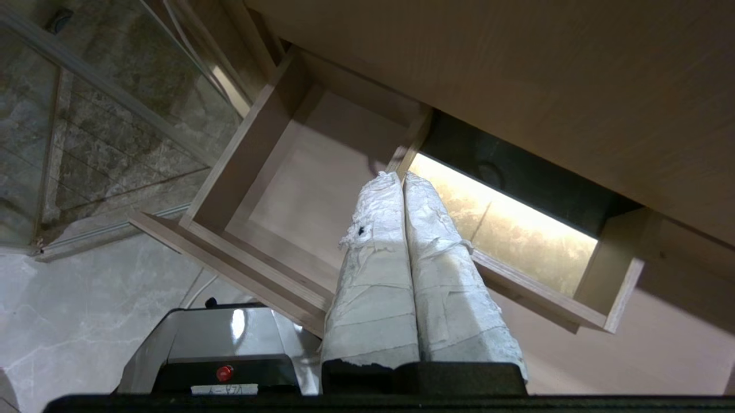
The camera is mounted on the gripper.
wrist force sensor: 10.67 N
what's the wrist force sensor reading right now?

the wrist force sensor reads 10.67 N.

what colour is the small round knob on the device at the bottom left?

the small round knob is red.

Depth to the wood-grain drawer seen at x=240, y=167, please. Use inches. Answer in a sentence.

From the viewpoint of this photo, the wood-grain drawer seen at x=240, y=167 is 26.7 inches away.

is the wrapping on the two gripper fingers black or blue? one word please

white

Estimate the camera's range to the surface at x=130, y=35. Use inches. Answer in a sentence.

The surface at x=130, y=35 lies at roughly 44.3 inches from the camera.

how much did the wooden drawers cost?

can't tell from a photo

